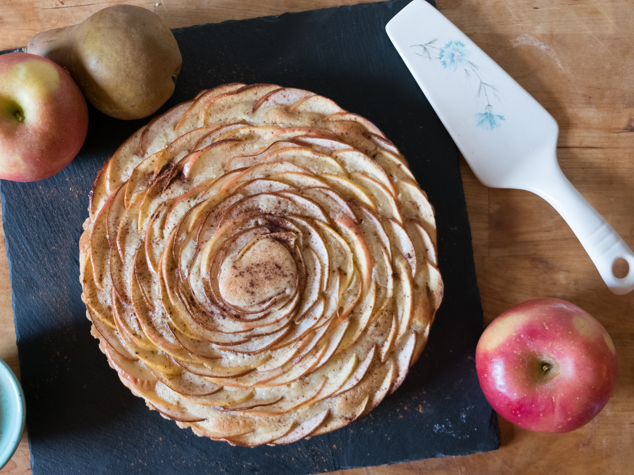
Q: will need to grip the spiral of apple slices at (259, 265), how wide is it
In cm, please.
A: About 21.4 centimetres across.
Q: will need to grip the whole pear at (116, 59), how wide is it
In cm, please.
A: About 6.3 centimetres across.
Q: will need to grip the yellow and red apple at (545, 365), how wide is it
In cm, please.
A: About 8.2 centimetres across.
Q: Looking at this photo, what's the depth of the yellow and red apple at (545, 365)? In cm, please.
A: 38.9 centimetres from the camera.
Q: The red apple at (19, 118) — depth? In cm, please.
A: Roughly 38.4 centimetres.
